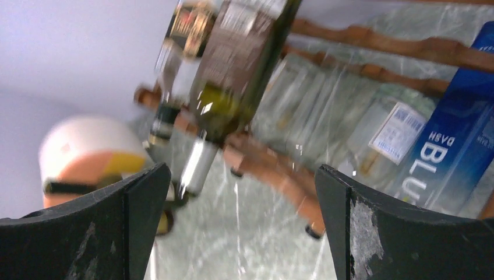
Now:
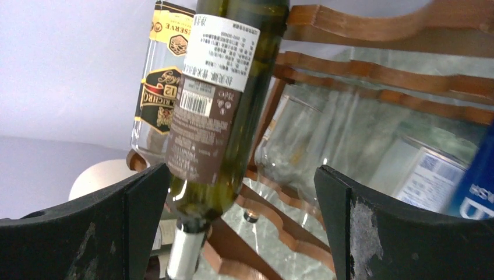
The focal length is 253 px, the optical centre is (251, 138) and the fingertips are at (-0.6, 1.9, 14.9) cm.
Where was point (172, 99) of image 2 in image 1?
[199, 33]
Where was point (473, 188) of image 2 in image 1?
[432, 134]
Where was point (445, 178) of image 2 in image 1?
[411, 127]
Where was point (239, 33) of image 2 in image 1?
out of view
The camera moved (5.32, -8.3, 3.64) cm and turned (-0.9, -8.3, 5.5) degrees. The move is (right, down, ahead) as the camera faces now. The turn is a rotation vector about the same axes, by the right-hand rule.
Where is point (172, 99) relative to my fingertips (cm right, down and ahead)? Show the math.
Same point in image 1: (199, 33)
Lens distortion: small
Without the rotation = (199, 33) rotated by (0.9, 8.3, -5.5) degrees = (226, 34)
Disparity in y = 34 - 99 = -65 px
Pixels from centre = 34 - 138 = -104 px
Depth = (focal length * move down - pixels from centre * move ahead) / disparity = (253 * (-8.3) - (-104) * 3.64) / (-65) = (-2099.9 - (-378.56)) / (-65) = -1721.34 / (-65) = 26.5 cm
Right of the camera = (x - centre x) * depth / focal length = (172 - 251) * 26.5 / 253 = -8.3 cm
Down from the camera = (y - centre y) * depth / focal length = (99 - 138) * 26.5 / 253 = -4.1 cm
Offset = (right, down, depth) - fingertips = (-8.3, -4.1, 26.5) - (-0.6, 1.9, 14.9) = (-7.7, -6.0, 11.6) cm
Between the fingers? no
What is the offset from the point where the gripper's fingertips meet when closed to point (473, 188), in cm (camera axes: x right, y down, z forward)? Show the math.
Same point in image 1: (432, 134)
Lens distortion: small
Without the rotation = (432, 134) rotated by (0.9, 8.3, -5.5) degrees = (493, 108)
Disparity in y = 108 - 188 = -80 px
Pixels from centre = 108 - 138 = -30 px
Depth = (focal length * move down - pixels from centre * move ahead) / disparity = (253 * (-8.3) - (-30) * 3.64) / (-80) = (-2099.9 - (-109.2)) / (-80) = -1990.7 / (-80) = 24.9 cm
Right of the camera ~ 22.1 cm
Down from the camera ~ 5.0 cm
Offset = (right, down, depth) - fingertips = (22.1, 5.0, 24.9) - (-0.6, 1.9, 14.9) = (22.7, 3.1, 10.0) cm
Between the fingers? no
